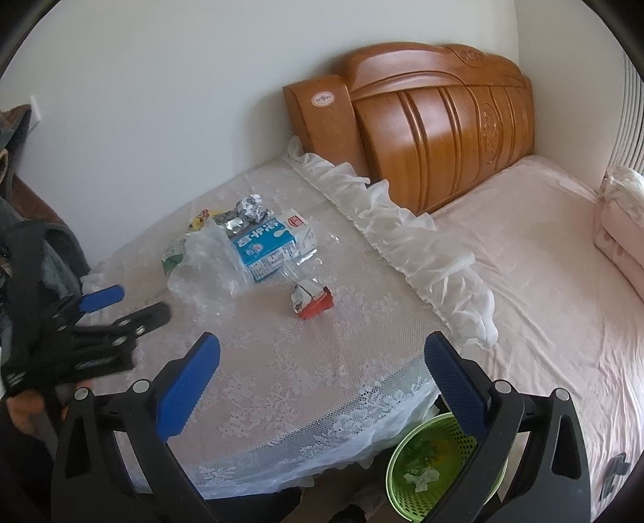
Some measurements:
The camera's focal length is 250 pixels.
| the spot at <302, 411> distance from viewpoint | 22.0 cm. |
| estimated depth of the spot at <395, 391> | 22.8 cm. |
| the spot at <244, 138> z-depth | 55.8 cm. |
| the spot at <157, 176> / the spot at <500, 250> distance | 102.0 cm. |
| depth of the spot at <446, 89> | 58.4 cm. |
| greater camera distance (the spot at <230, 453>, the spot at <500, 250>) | The spot at <500, 250>. |
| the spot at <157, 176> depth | 50.3 cm. |
